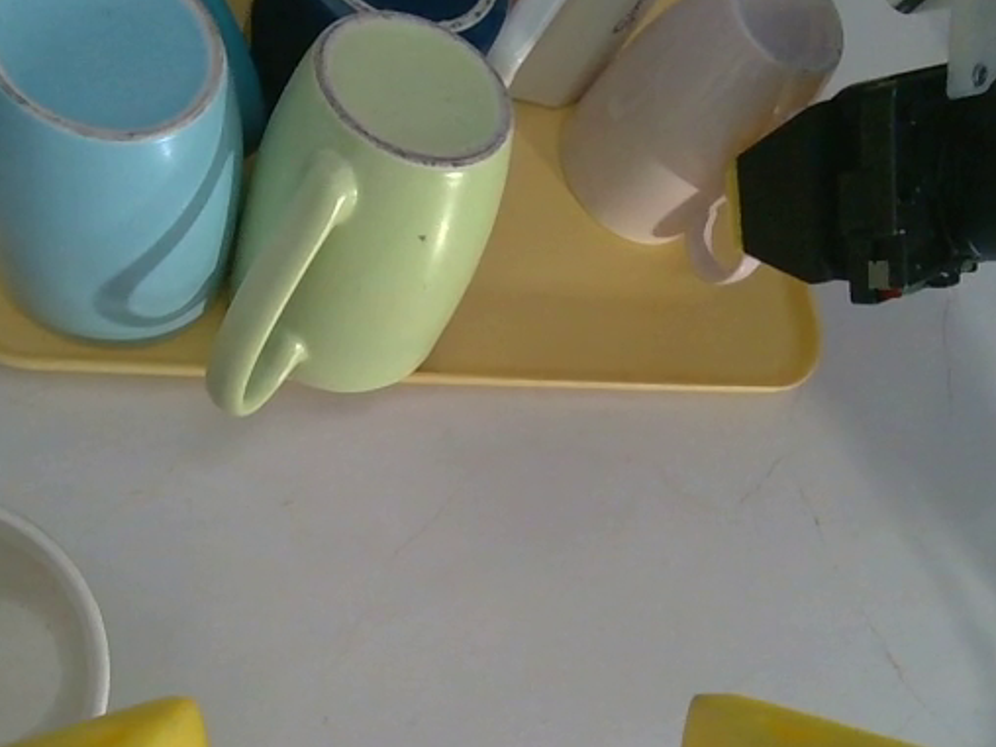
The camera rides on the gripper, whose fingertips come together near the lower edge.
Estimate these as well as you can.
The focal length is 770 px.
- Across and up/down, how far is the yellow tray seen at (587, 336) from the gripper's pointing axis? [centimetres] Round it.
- Right 7 centimetres, down 3 centimetres
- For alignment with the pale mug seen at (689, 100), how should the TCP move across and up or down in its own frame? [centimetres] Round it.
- Right 9 centimetres, up 6 centimetres
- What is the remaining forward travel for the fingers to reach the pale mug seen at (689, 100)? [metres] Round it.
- 0.25 metres
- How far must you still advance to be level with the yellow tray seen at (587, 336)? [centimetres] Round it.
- 26 centimetres
